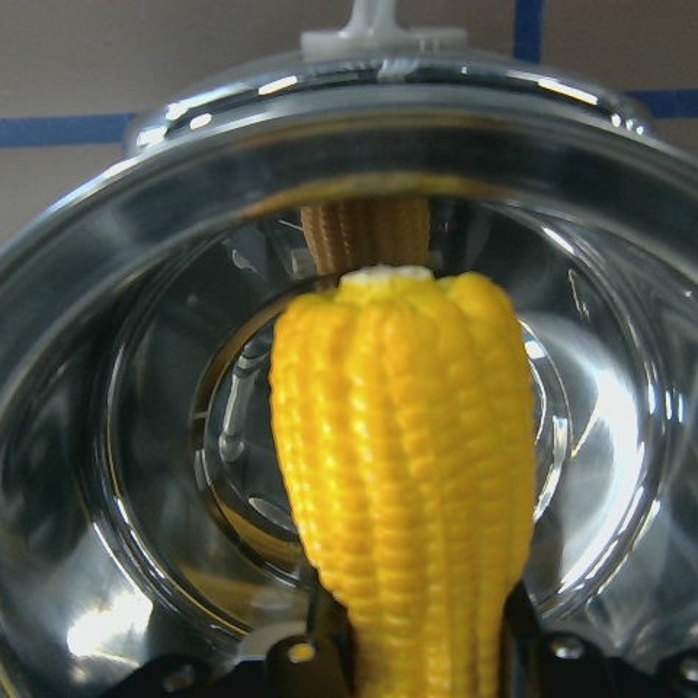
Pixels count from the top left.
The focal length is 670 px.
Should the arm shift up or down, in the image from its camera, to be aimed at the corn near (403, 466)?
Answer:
up
